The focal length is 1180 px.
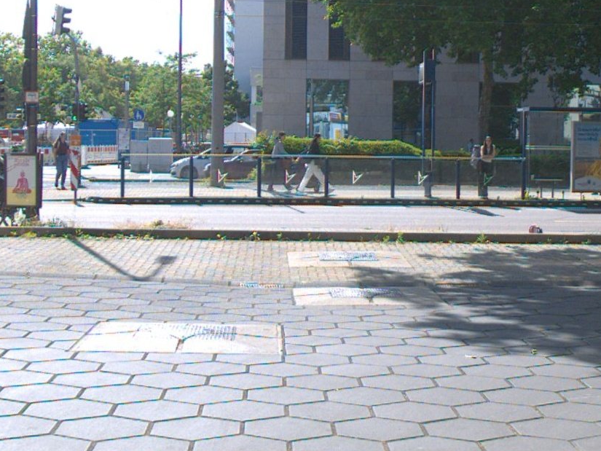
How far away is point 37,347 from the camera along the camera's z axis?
8.94 meters

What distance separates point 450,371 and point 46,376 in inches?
107

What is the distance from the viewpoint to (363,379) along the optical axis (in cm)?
782

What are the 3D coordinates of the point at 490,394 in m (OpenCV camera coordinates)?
(1.21, 1.02, 7.49)

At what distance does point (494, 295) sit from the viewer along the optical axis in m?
12.4

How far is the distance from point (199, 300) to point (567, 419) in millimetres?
5819

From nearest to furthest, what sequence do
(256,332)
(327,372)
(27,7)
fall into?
1. (327,372)
2. (256,332)
3. (27,7)

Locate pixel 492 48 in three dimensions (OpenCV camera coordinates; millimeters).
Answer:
(9056, -7925, 54665)

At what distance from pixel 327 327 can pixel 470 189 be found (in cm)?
2740

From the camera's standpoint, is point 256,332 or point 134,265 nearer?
point 256,332

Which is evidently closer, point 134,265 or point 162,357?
point 162,357

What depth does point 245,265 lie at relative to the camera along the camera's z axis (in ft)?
48.7

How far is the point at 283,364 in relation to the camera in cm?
839

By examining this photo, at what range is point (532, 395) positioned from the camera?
24.2 ft

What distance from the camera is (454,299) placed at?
12.2m

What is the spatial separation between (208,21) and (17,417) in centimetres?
3129

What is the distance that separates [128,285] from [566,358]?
573 cm

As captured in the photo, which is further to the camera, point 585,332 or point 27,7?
point 27,7

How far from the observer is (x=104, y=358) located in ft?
28.0

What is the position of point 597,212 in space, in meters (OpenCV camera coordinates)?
(7.50, -0.30, 29.38)

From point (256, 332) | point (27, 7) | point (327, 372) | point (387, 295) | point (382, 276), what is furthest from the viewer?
point (27, 7)

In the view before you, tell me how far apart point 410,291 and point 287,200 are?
60.6 feet

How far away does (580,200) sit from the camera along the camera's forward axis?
31461mm
